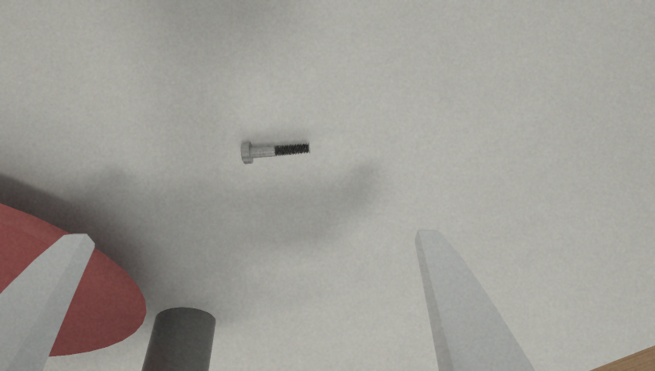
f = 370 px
1. Compute the distance from the fingertips to the bolt. I need it in cm.
4.8 centimetres, roughly.
2. Determine whether the cylinder is within 7.9 centimetres of the end-effector fingertips. Answer yes or no.
no
3. Would the hand remain short of the surface at (401, 354) following a 9 centimetres forward move along its axis? Answer yes or no.
no
4. Which way to the surface at (401, 354) from the tool tip, left or right?
It's right for the surface at (401, 354).
